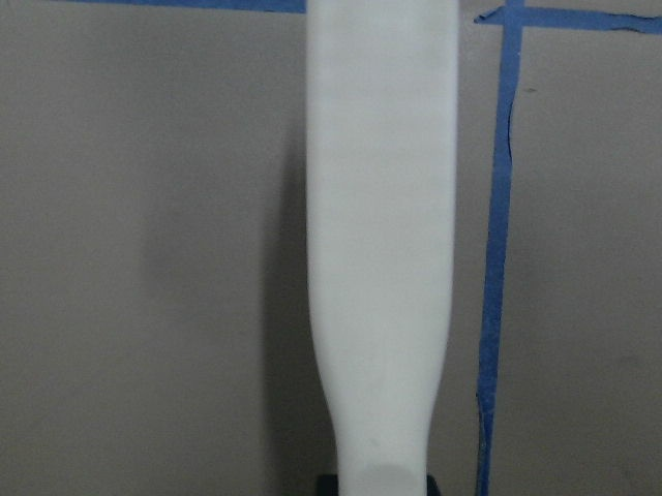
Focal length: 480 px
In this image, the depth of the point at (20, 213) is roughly 25 cm.
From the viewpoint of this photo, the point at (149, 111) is 25 cm away.
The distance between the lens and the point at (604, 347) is 25 cm.
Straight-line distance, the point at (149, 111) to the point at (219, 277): 10 cm.
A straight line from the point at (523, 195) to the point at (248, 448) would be 19 cm long.
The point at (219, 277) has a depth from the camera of 25 cm.
